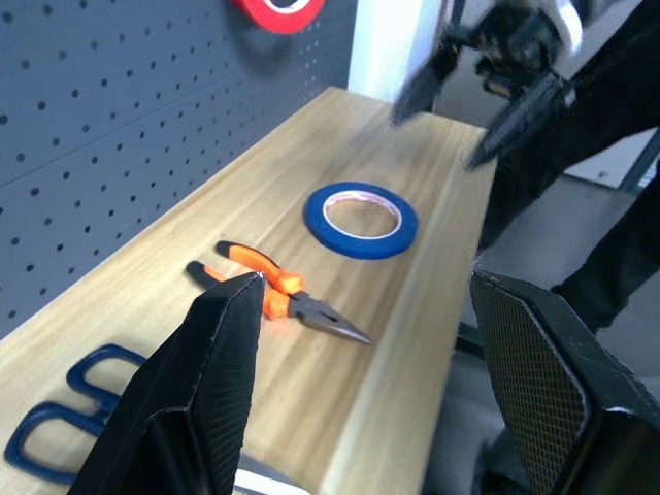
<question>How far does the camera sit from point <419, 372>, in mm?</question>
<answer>285 millimetres</answer>
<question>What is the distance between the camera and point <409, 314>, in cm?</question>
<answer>32.3 centimetres</answer>
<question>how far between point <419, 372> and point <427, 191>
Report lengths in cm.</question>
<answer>23.7 centimetres</answer>
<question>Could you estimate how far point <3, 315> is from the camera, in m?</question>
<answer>0.273 metres</answer>
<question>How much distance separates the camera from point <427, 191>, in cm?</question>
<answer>46.0 centimetres</answer>
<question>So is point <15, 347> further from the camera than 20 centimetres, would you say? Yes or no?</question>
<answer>yes</answer>
